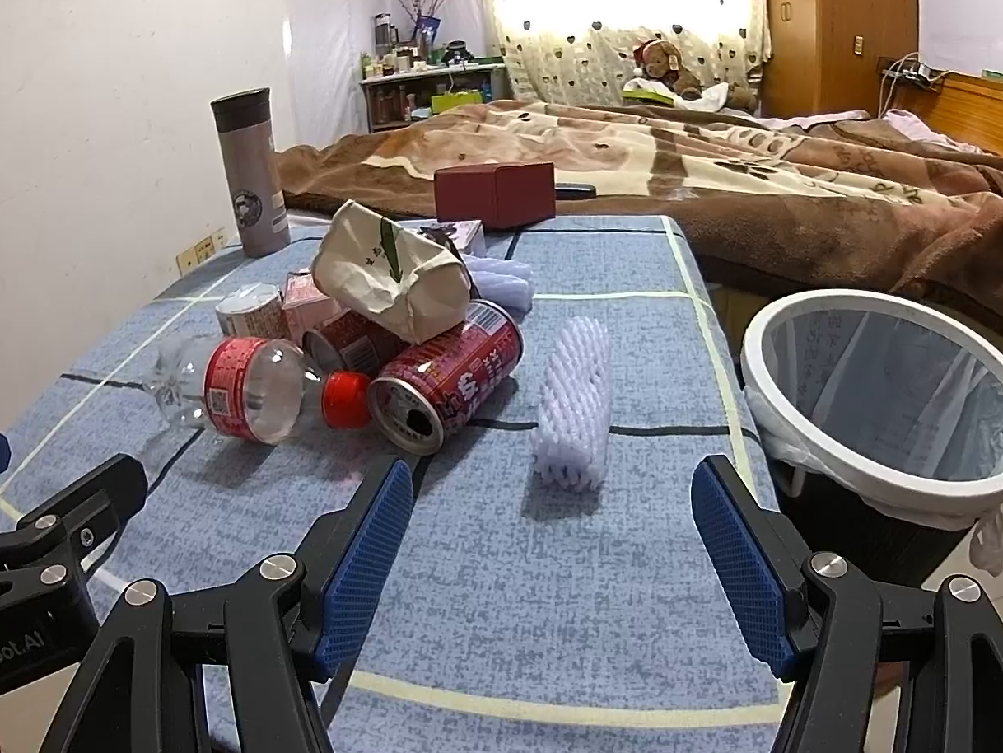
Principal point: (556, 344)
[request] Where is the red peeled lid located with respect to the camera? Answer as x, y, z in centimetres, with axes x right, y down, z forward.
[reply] (-10.0, 2.4, 24.0)
